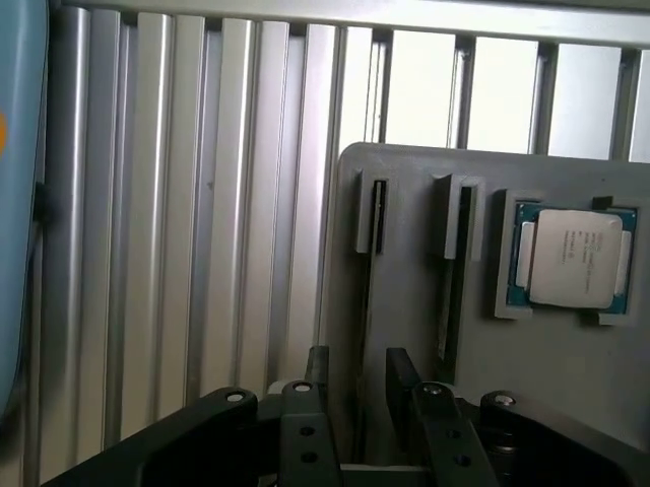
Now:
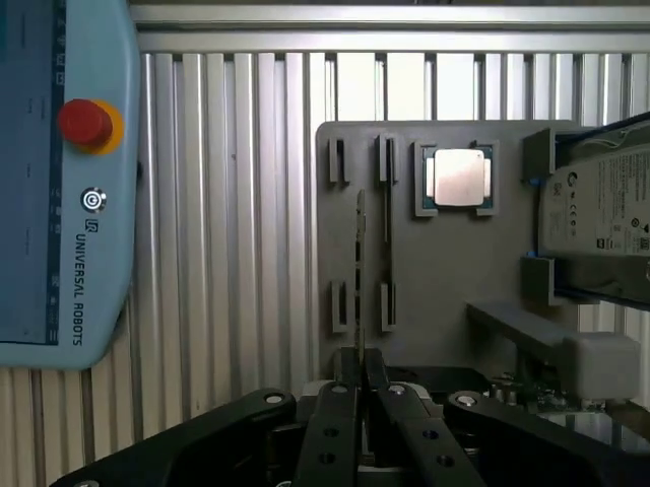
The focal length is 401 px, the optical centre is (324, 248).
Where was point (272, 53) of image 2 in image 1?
[286, 22]
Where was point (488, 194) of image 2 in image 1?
[620, 290]
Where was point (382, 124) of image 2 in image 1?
[454, 154]
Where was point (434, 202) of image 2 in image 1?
[527, 296]
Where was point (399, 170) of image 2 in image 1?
[475, 235]
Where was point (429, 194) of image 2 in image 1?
[520, 282]
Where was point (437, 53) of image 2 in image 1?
[559, 43]
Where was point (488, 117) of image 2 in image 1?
[630, 157]
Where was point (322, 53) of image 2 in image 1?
[368, 28]
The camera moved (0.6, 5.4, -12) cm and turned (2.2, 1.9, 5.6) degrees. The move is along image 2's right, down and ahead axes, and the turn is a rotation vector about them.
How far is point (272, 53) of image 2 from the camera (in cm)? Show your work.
Same point in image 1: (286, 22)
Lens distortion: small
Corrected for the turn = (286, 22) rotated by (-2.2, -1.9, -5.6) degrees = (253, 46)
Disparity in x = 253 - 272 = -19 px
Pixels from centre = 253 - 324 = -71 px
Depth = (focal length * move right - pixels from centre * move ahead) / disparity = (401 * 0.6 - (-71) * (-12)) / (-19) = (240.6 - 852) / (-19) = -611.4 / (-19) = 32.2 cm
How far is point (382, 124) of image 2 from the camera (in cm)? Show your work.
Same point in image 1: (454, 154)
Lens distortion: small
Corrected for the turn = (454, 154) rotated by (-2.2, -1.9, -5.6) degrees = (430, 160)
Disparity in x = 430 - 382 = 48 px
Pixels from centre = 430 - 324 = 106 px
Depth = (focal length * move right - pixels from centre * move ahead) / disparity = (401 * 0.6 - 106 * (-12)) / 48 = (240.6 - (-1272)) / 48 = 1512.6 / 48 = 31.5 cm
